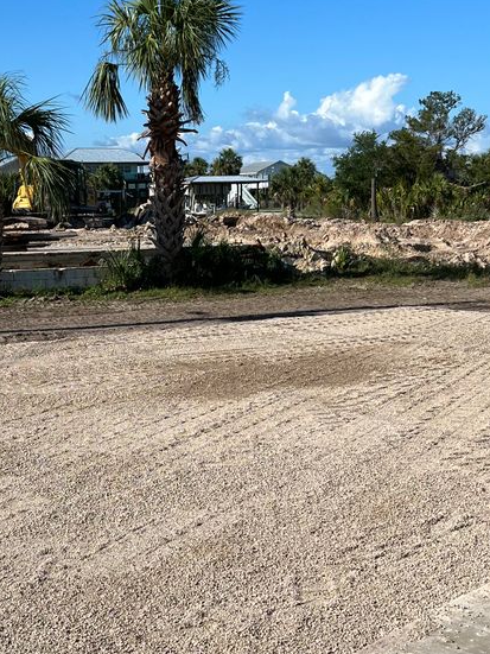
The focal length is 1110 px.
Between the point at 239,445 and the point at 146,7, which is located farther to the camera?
the point at 146,7

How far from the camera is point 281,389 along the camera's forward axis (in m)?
10.9

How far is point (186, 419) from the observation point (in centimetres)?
954

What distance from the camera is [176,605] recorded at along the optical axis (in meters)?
5.28

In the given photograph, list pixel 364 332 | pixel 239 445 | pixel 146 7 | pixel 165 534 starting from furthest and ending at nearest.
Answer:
pixel 146 7
pixel 364 332
pixel 239 445
pixel 165 534

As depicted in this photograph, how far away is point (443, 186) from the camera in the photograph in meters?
52.8

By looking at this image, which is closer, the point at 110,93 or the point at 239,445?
the point at 239,445

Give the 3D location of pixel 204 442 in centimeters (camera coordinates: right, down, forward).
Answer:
(-32, 90, 869)

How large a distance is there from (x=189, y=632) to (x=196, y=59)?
15.8 m

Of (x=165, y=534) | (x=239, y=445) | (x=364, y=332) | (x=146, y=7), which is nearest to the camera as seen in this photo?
(x=165, y=534)

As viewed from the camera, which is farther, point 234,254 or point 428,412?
point 234,254

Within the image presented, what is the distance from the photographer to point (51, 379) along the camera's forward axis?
11.5 m

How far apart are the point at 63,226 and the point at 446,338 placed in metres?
29.7

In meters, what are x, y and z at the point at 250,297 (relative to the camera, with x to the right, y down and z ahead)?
(0.10, -0.53, 20.29)

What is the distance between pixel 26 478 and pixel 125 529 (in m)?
1.36

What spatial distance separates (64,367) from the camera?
12239mm

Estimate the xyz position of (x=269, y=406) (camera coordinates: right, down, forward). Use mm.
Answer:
(221, 721, 10093)

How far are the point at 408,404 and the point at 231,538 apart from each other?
4.28 metres

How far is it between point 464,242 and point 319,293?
9940 mm

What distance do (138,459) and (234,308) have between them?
10593 mm

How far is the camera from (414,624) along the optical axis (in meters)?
5.06

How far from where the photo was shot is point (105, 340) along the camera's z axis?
14.5 metres

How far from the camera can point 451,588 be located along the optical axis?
557 centimetres
